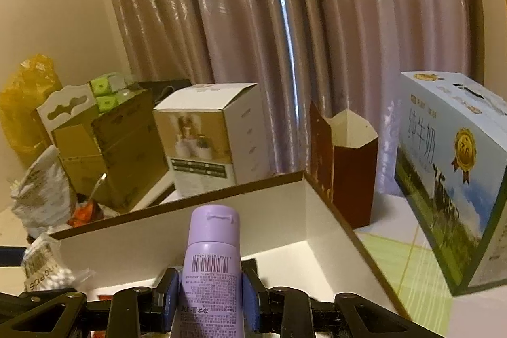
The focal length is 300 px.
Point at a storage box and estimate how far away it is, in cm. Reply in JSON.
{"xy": [211, 127], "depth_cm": 43.2}
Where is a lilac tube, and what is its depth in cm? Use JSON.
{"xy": [209, 320], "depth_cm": 12.1}
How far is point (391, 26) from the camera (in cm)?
82.4
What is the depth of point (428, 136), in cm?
32.6
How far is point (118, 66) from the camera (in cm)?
173.6
